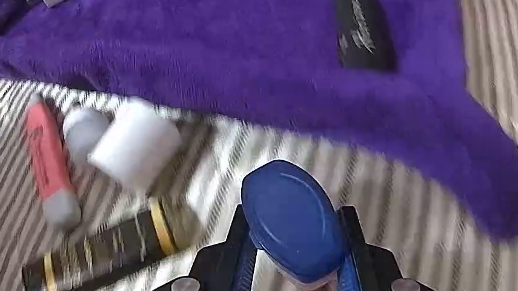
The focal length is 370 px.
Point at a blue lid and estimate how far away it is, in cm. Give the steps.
Pixel: (289, 211)
Edge pixels: (253, 241), (330, 203)
Span in the image = sqrt((330 - 253)^2 + (241 - 203)^2) = 86 px
True span: about 2.3 cm
Depth = focal length * true span / span in the image = 370 * 2.3 / 86 = 9.9 cm
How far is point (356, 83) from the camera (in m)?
0.126
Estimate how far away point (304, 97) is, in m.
0.132
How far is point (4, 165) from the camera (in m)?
0.161
